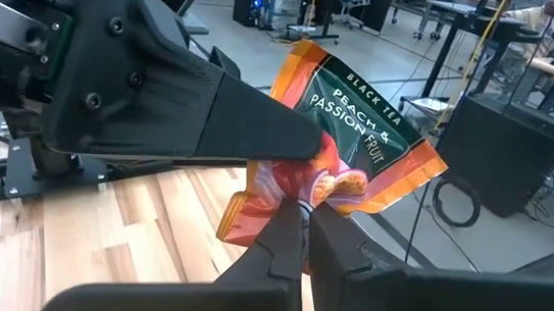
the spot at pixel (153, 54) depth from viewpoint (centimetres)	10.5
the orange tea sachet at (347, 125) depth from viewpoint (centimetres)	11.2
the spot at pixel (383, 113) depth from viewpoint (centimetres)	11.0
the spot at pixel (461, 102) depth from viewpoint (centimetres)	215.3
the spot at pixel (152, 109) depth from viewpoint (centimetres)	10.7
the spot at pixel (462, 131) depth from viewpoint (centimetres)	215.3
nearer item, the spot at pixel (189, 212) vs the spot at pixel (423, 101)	spot at pixel (189, 212)
